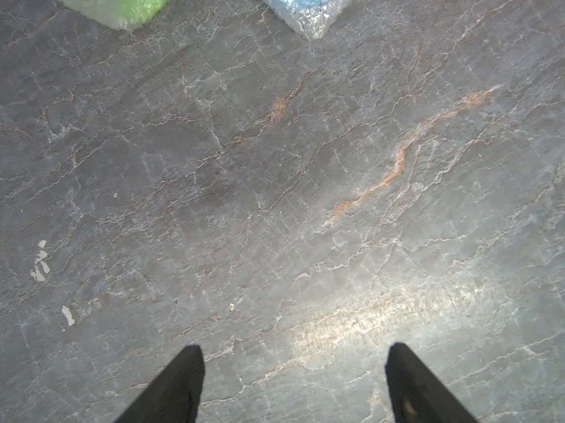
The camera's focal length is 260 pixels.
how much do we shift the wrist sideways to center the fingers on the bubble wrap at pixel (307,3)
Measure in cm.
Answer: 1.5 right
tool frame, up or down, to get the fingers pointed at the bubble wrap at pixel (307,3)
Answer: up
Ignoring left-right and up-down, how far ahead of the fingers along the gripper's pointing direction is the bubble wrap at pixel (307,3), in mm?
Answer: 196
